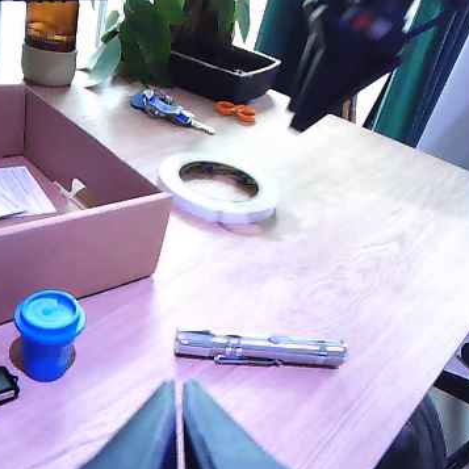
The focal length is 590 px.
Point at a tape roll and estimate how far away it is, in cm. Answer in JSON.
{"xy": [212, 209], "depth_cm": 51.2}
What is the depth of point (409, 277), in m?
0.499
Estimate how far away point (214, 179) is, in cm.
58.3
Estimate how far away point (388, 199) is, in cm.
62.2
